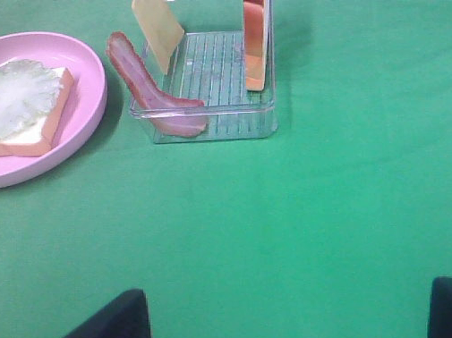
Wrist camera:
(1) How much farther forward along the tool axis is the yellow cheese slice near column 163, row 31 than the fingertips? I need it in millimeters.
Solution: 412 millimeters
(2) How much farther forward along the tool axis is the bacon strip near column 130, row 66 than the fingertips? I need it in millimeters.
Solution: 310 millimeters
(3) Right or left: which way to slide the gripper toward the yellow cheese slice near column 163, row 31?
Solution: left
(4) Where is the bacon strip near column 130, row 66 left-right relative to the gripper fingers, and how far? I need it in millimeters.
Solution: left: 126 millimeters
